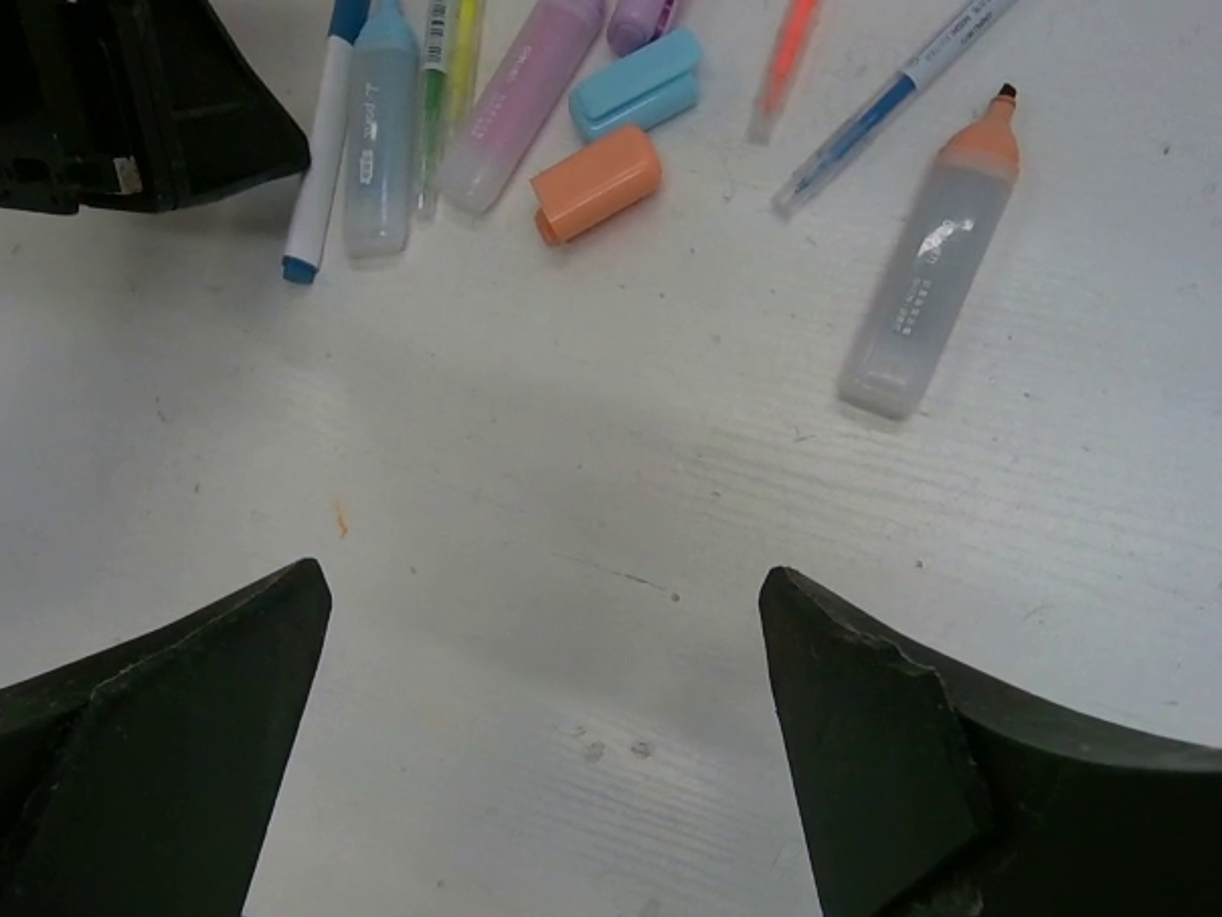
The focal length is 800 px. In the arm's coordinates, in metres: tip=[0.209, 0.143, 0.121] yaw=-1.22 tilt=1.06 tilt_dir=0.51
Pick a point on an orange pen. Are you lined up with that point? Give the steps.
Orange pen: at (773, 100)
Where the gripper would land, going straight down: (645, 600)
Gap right in the image ≈ 0.045 m
Gap up in the image ≈ 0.161 m
Image right, in the arm's axes = (cos(yaw), sin(yaw)) = (cos(-1.22), sin(-1.22)) = (0.344, -0.939)
Image up, in the arm's axes = (-sin(yaw), cos(yaw)) = (0.939, 0.344)
Move = gap right × image right + gap up × image up = 0.045 × (0.344, -0.939) + 0.161 × (0.939, 0.344) = (0.167, 0.013) m
Goal = tip + move = (0.209, 0.143) + (0.167, 0.013) = (0.376, 0.156) m
Distance to move = √(0.167² + 0.013²) = 0.168 m
Lined up (within 0.02 m)? 0.168 ≥ 0.02, so no
